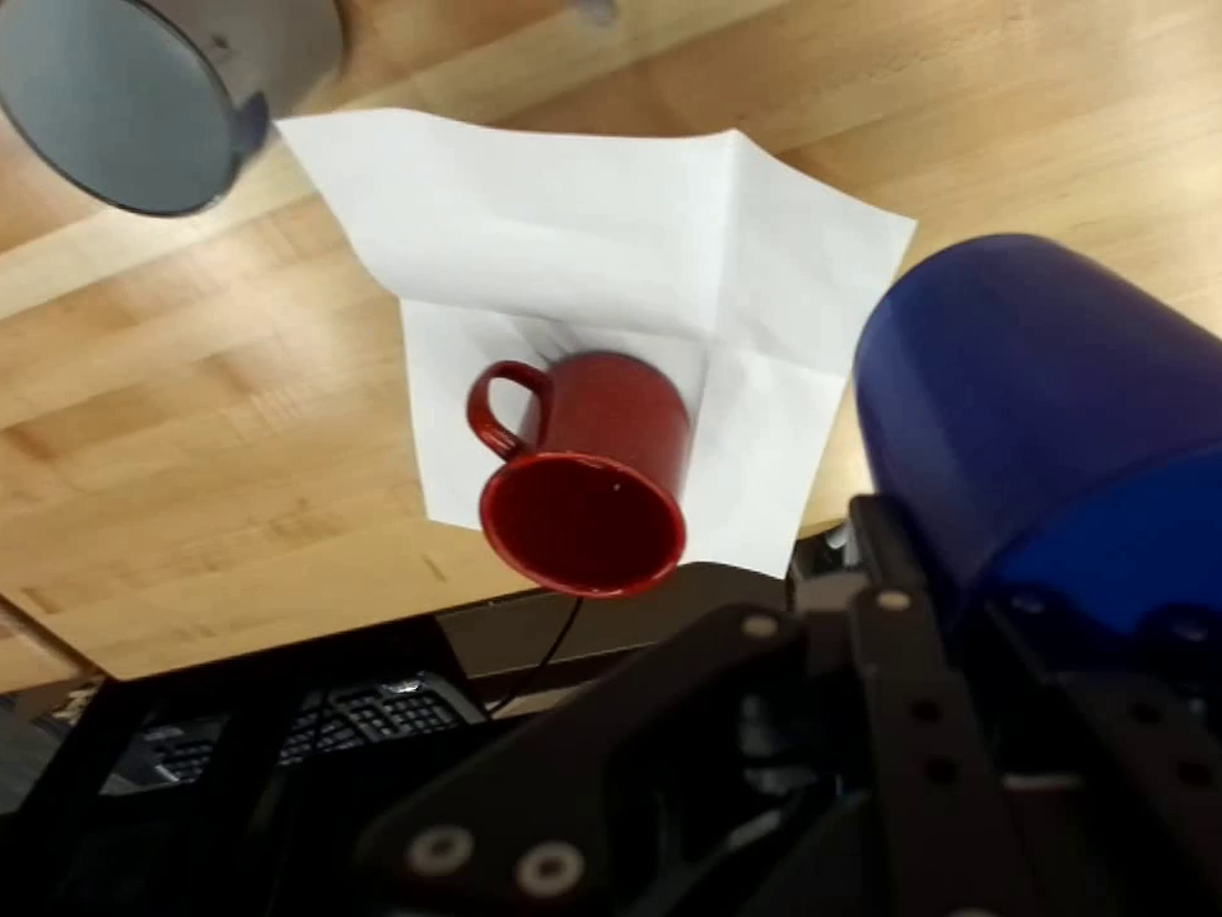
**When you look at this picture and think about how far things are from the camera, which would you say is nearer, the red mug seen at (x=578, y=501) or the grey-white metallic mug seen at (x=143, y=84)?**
grey-white metallic mug

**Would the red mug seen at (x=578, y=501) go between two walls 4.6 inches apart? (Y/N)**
Y

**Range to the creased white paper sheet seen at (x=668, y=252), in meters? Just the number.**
0.362

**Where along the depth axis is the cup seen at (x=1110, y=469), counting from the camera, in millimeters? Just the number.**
123

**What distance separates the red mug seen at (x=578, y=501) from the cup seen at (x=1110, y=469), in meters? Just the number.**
0.352

